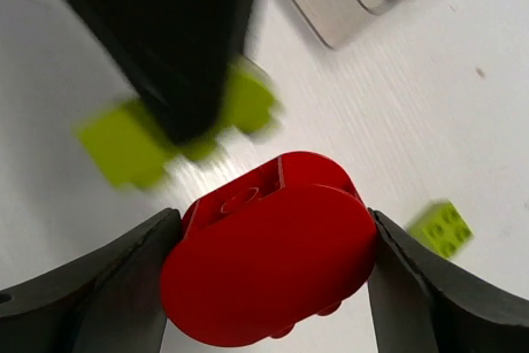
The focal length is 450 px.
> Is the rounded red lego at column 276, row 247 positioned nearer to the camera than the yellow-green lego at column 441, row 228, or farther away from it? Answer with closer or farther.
Closer
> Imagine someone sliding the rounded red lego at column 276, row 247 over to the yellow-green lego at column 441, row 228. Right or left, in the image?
Right
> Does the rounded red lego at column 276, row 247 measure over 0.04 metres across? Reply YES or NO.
YES
